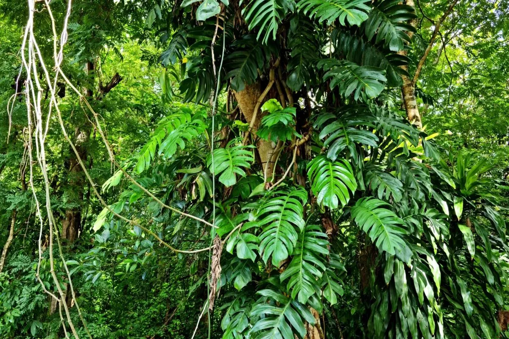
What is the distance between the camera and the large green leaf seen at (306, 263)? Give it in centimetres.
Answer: about 300.7 cm
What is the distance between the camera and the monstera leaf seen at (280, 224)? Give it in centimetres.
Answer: about 294.6 cm
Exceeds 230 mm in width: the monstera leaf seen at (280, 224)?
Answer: yep
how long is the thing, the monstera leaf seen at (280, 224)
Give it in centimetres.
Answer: about 53.8 cm
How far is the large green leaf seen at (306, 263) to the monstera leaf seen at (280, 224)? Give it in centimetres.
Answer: about 33.9 cm
